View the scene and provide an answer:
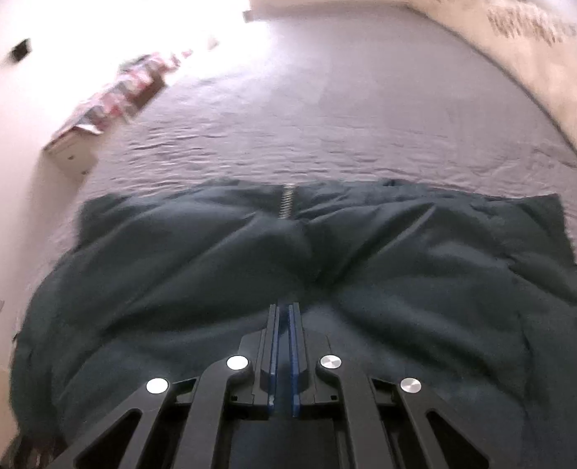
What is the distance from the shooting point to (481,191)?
0.22 m

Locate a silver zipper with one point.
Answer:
[287,201]

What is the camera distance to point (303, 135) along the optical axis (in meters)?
0.32

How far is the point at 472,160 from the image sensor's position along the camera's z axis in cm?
24.7

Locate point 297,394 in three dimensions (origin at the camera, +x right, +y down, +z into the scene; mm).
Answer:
(3, 48, 67)

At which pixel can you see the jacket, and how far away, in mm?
[243,277], 161 mm

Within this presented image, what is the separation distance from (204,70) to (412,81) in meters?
0.63

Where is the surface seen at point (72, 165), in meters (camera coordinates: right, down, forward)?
(-1.333, -0.457, 1.129)

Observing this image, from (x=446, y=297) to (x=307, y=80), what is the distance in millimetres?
453

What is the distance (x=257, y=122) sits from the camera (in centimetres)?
37.1

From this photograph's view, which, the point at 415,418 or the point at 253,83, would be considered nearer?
the point at 415,418

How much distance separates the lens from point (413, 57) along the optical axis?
0.45 metres

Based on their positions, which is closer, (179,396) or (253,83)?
(179,396)

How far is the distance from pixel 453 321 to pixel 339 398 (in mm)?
111

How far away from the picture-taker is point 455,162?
0.25 m

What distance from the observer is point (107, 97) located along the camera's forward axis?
3.359 feet

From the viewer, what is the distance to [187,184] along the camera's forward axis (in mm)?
321

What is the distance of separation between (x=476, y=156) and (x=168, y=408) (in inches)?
14.40
